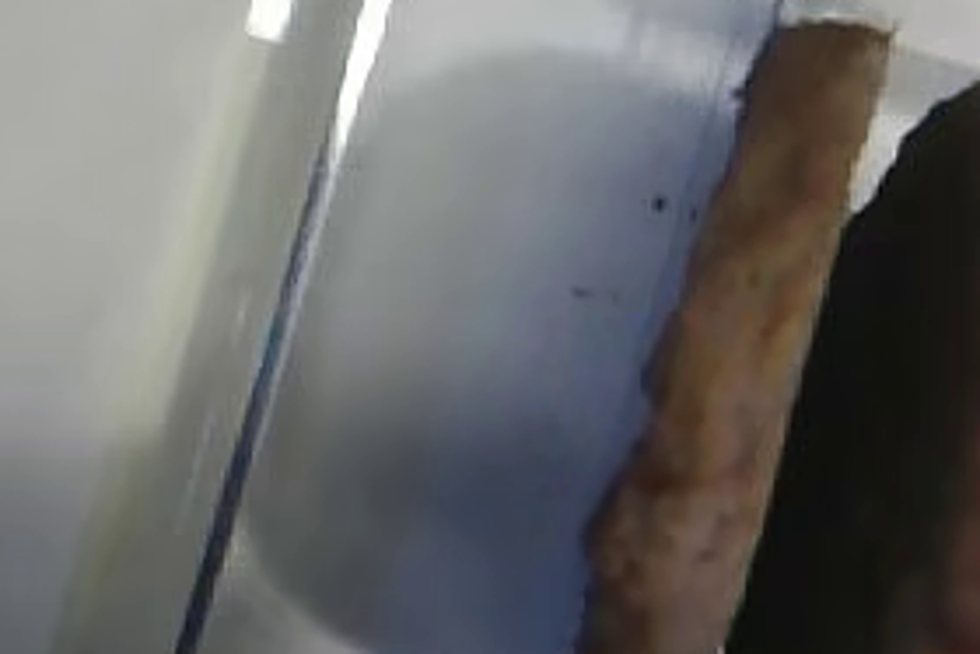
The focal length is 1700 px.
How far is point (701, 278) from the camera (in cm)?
16.5
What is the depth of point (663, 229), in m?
0.25
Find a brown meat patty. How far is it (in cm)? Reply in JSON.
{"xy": [673, 529], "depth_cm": 15.9}
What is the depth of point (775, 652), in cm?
19.0
